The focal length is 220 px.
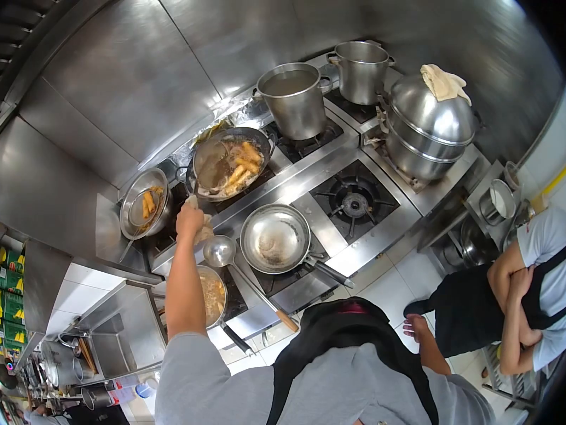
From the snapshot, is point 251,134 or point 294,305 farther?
point 251,134

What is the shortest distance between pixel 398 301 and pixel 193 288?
4.797 feet

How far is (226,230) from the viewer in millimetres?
995

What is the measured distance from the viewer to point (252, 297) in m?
0.851

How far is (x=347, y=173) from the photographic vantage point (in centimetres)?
97.8

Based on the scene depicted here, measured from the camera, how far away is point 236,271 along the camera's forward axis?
904 millimetres

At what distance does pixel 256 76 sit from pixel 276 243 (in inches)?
34.66

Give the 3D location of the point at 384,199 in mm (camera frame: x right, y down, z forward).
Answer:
(450, -60, 894)

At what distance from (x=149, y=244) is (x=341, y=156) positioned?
1053mm

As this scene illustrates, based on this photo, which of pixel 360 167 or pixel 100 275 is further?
pixel 360 167

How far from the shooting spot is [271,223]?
3.053 ft

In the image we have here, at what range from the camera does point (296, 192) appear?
1.035 meters

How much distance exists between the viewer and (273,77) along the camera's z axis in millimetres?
801

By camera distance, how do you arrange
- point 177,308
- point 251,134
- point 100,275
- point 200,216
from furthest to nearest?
point 251,134 → point 100,275 → point 200,216 → point 177,308

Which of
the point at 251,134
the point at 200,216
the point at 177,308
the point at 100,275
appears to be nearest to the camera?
the point at 177,308

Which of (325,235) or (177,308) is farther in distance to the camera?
(325,235)

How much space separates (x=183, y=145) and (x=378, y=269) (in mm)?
1574

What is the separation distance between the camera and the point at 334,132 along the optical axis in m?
0.955

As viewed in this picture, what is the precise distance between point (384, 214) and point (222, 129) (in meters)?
0.851

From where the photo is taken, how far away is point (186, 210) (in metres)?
0.585

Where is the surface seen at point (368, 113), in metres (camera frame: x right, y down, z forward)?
(0.442, -0.499, 0.967)

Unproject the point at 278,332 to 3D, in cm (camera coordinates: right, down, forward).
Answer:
(-2.0, 95.3, 155.3)

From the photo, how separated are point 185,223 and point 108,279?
571 mm
